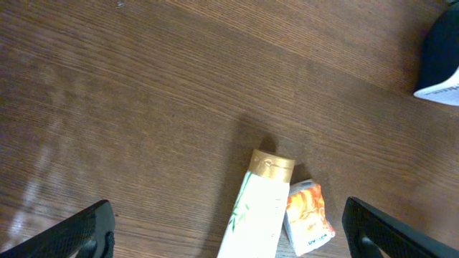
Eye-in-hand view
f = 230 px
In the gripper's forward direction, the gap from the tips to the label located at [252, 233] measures 10.0 centimeters.
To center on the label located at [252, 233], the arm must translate right.
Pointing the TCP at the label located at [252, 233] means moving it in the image down.
